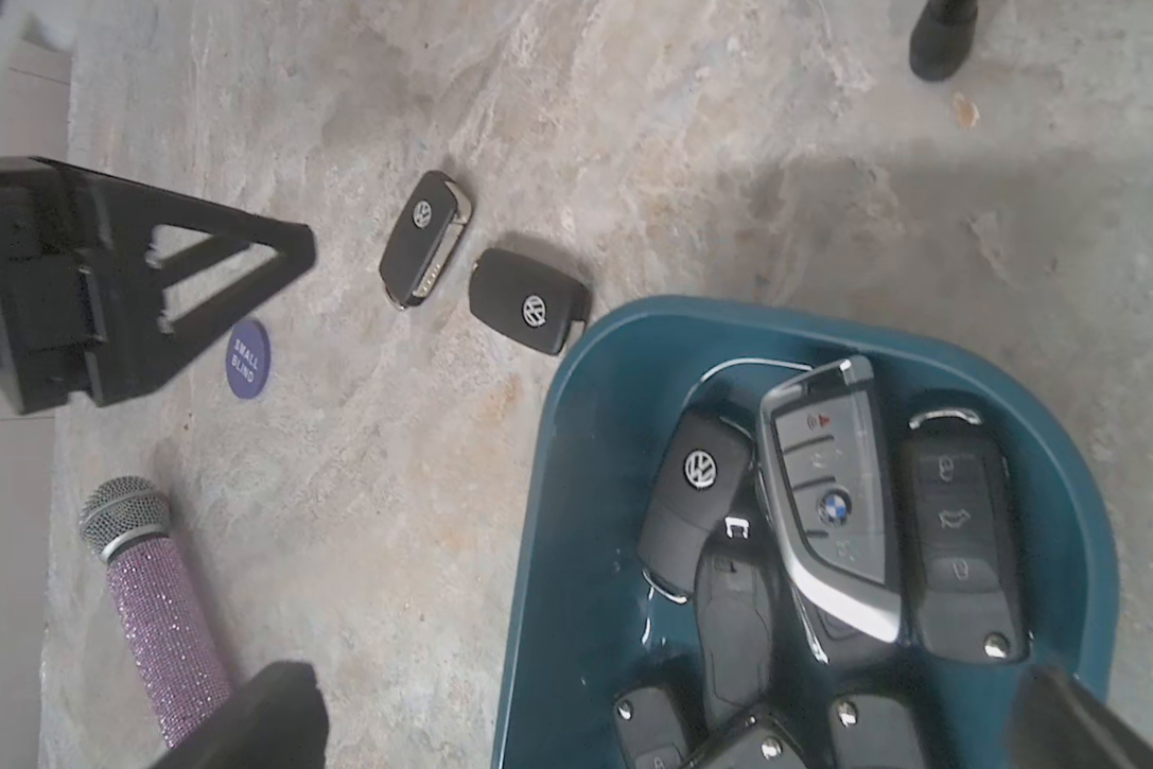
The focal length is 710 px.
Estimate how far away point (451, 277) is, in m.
0.38
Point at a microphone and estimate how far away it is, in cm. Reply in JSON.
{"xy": [125, 520], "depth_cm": 49.0}
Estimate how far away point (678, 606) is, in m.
0.28
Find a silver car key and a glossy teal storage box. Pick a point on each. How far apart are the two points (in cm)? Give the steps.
Silver car key: at (825, 493), depth ~ 22.3 cm
Glossy teal storage box: at (598, 634), depth ~ 27.6 cm
Offset in the image plane ~ 9.9 cm
Depth offset = 27.6 - 22.3 = 5.3 cm
Distance = sqrt(offset in the image plane**2 + depth offset**2) = sqrt(9.9**2 + 5.3**2) = 11.2 cm
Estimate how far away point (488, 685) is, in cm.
34.3
